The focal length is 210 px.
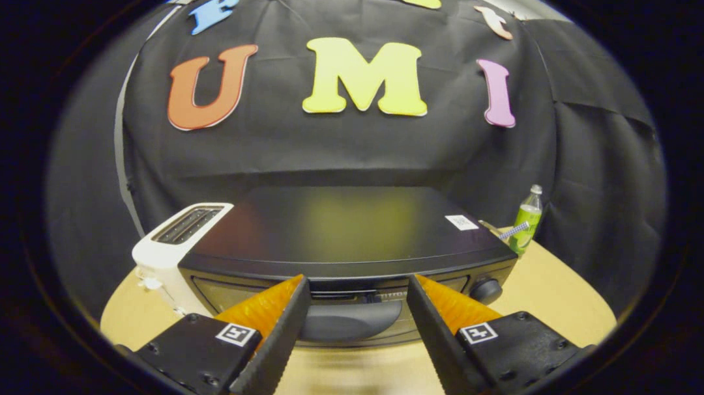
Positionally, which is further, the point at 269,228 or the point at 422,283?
the point at 269,228

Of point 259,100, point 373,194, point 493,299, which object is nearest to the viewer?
point 493,299

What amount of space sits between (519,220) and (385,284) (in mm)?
439

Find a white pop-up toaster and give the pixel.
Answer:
(173,245)

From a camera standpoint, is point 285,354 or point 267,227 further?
point 267,227

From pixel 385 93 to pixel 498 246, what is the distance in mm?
514

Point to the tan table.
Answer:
[561,300]

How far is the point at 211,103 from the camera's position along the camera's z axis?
0.435 meters

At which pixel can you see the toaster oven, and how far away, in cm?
[339,229], 20.3 cm

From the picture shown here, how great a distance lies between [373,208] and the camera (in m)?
0.254

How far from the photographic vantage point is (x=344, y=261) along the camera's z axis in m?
0.153

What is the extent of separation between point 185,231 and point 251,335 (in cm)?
26.7

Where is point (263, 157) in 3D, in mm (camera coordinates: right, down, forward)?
(-221, -115, 495)

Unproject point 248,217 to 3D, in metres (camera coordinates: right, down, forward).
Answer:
(-0.120, 0.025, 0.225)

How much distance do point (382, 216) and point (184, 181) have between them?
0.573 meters

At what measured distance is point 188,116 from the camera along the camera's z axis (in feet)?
1.401

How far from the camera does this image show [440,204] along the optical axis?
0.272 m

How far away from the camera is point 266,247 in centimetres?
16.7

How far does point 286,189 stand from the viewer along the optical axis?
0.329 m

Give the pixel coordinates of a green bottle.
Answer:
(527,219)

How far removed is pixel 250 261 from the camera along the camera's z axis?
0.480 feet

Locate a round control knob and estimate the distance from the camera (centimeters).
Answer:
[486,289], 15.1 centimeters
